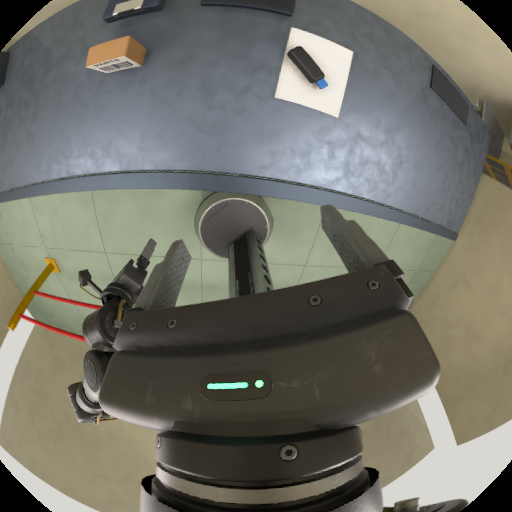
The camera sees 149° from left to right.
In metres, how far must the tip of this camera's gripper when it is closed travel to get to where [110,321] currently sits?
0.279

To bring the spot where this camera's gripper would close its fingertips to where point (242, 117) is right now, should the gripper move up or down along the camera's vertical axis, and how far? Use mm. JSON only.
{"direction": "up", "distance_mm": 396}

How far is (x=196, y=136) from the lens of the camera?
0.506 meters

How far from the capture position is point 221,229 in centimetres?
129.5

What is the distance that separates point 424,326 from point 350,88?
3890mm

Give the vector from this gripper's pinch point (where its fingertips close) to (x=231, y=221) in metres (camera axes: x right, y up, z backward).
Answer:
(-0.156, 0.207, -1.118)

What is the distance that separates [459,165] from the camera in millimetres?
588

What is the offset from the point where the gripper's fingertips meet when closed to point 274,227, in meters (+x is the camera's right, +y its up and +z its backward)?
(0.157, 0.219, -1.472)

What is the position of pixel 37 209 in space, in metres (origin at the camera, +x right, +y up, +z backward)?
(-2.282, 0.486, -1.095)

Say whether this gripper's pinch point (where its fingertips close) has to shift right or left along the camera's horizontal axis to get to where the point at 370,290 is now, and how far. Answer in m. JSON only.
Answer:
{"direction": "right", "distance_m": 0.040}

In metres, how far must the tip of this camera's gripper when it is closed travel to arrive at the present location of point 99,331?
0.280

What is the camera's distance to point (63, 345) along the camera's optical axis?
6.999ft

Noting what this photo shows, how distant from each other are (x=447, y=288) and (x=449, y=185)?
2729mm

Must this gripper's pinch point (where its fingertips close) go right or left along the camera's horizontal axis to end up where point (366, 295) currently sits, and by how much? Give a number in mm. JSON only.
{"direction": "right", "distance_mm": 38}

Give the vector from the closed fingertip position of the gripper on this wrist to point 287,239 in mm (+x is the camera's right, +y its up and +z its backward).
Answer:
(279, 126, -1558)

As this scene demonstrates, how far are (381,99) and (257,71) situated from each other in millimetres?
451

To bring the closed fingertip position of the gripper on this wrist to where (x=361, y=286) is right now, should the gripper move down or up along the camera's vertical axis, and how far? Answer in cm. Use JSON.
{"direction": "down", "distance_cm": 2.8}

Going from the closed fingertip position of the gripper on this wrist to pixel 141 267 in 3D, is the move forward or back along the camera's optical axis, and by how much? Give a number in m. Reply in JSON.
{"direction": "forward", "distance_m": 0.192}

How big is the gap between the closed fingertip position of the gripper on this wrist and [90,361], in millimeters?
309

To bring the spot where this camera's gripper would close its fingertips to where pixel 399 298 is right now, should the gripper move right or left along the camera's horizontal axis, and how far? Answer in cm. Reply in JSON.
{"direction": "right", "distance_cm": 4.8}
